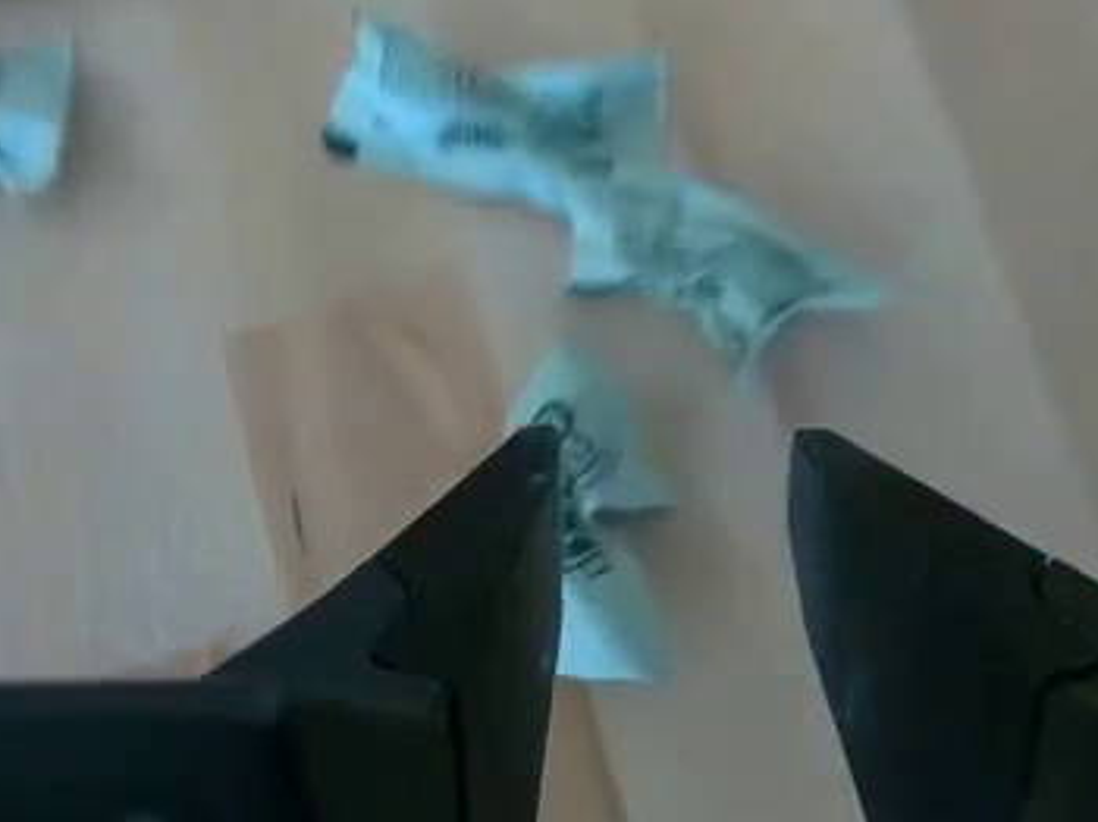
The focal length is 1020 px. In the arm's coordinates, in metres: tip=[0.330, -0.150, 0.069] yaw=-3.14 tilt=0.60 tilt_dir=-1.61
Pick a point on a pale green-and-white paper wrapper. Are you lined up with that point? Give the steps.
Pale green-and-white paper wrapper: pixel (572, 400)
Going straight down, the gripper lands at: (640, 501)
Offset right in the image ≈ -0.012 m
Offset up in the image ≈ 0.017 m
Image right, in the arm's axes = (cos(yaw), sin(yaw)) = (cos(-3.14), sin(-3.14)) = (-1.000, -0.002)
Image up, in the arm's axes = (-sin(yaw), cos(yaw)) = (0.002, -1.000)
Move = offset right · image right + offset up · image up = -0.012 · (-1.000, -0.002) + 0.017 · (0.002, -1.000) = (0.012, -0.017) m
Goal = tip + move = (0.330, -0.150) + (0.012, -0.017) = (0.342, -0.167) m
Distance to move = √(0.012² + (-0.017)²) = 0.021 m
Lined up (within 0.02 m)? 0.021 ≥ 0.02, so no
